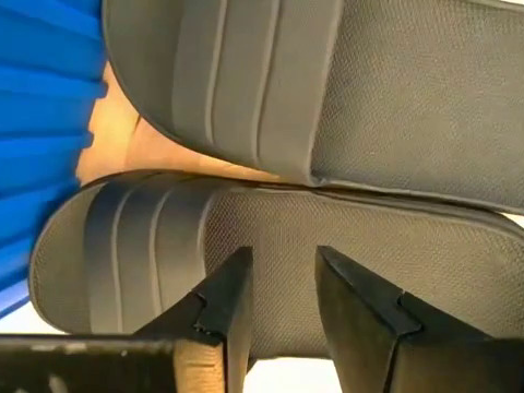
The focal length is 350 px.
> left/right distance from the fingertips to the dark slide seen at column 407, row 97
Probably 6.3 cm to the right.
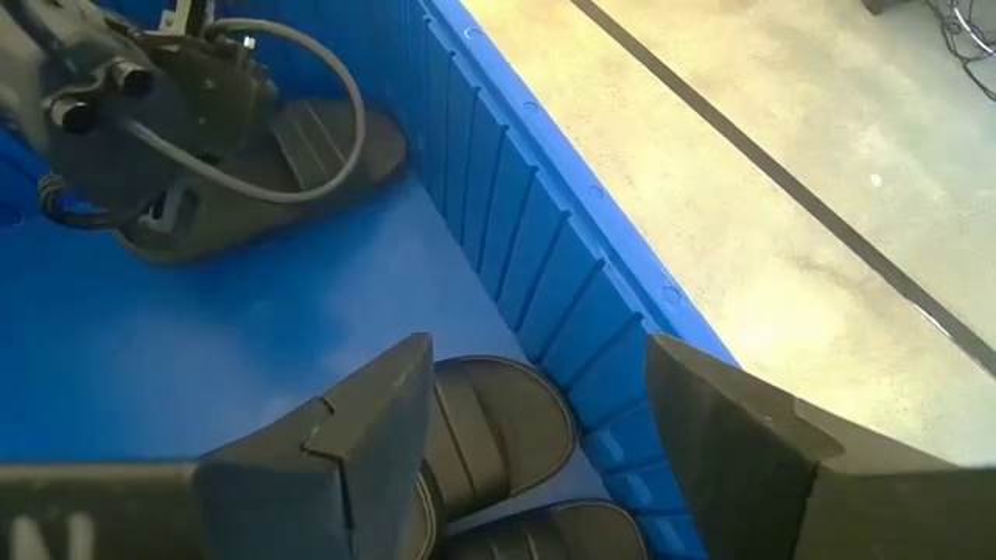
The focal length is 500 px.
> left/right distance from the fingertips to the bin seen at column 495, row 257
Probably 1.1 cm to the left.
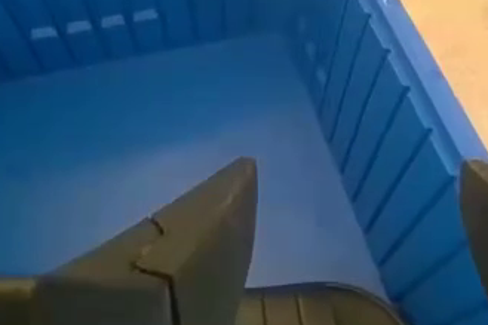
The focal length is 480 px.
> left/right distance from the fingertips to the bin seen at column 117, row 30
Probably 20.6 cm to the left.
